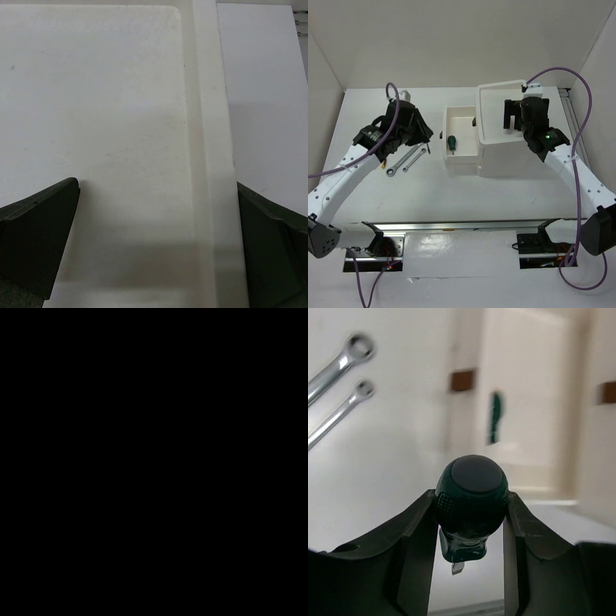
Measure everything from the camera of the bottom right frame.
Query: Tell me the distance from the camera to the spot at pixel (x=397, y=542). [metres]
Result: around 0.080 meters
Query: Tell me the distance from the camera to the stubby green-handled screwdriver at (x=471, y=489). [metres]
Result: around 0.116 meters
Query: Tell me the distance from the camera to the spot at pixel (x=595, y=324). [metres]
Result: around 0.291 meters
Query: Tell me the distance from the camera to the spot at pixel (x=421, y=481). [metres]
Result: around 0.385 meters
Query: Tell me the distance from the camera to the spot at pixel (x=483, y=416). [metres]
Result: around 0.265 meters
Query: Tell me the distance from the camera to the spot at pixel (x=395, y=327). [metres]
Result: around 0.358 meters
Query: At what distance from the camera does the spot at pixel (x=361, y=451) appear? [metres]
Result: around 0.354 meters
Query: Estimate the camera's range to the spot at pixel (x=456, y=582). [metres]
Result: around 0.416 meters
